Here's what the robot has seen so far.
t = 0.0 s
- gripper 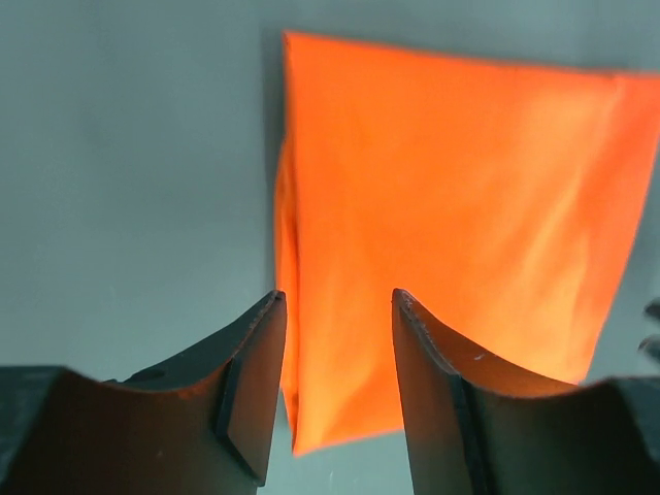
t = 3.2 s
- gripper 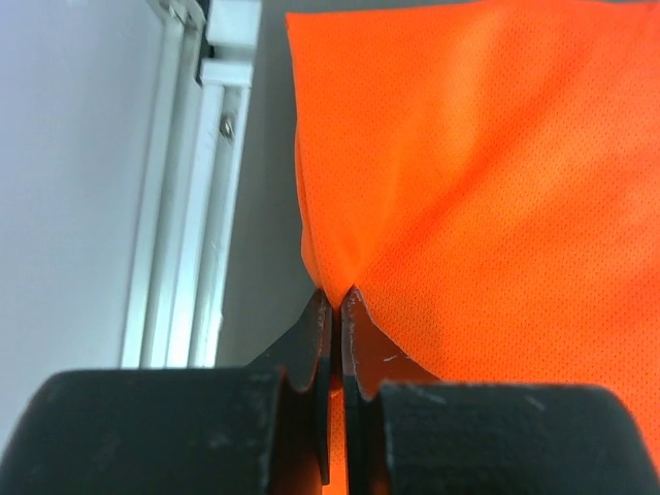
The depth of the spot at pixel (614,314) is 13.2 centimeters.
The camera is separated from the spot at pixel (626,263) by 13.5 centimeters.
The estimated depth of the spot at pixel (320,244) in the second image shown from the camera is 13.2 centimeters.
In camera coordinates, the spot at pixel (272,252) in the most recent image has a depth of 16.0 centimeters.
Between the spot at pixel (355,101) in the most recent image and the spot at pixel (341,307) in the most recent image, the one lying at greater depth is the spot at pixel (355,101) in the most recent image.
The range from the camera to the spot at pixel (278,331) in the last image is 16.0 centimeters.
